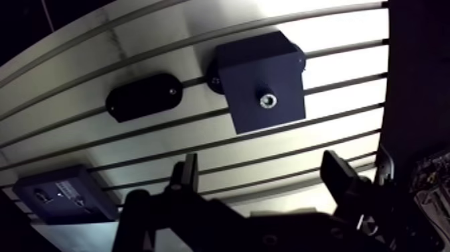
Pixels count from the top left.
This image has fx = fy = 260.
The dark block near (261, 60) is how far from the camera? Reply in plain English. The camera is 21.6 cm from the dark block near (261, 60).
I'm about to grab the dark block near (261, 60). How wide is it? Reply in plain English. I'd say 7.4 cm.
